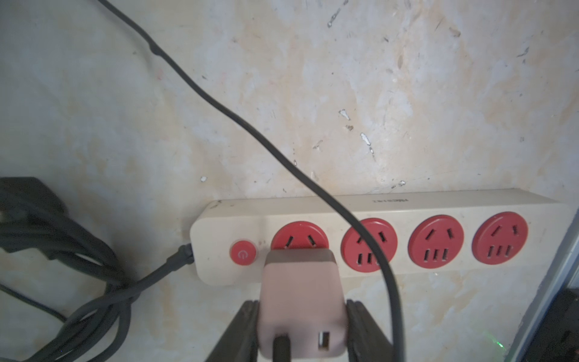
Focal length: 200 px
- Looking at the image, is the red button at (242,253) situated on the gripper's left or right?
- Left
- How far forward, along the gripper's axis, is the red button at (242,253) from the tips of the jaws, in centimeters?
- Roughly 3 cm
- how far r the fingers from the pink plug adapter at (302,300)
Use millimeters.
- Roughly 14 mm
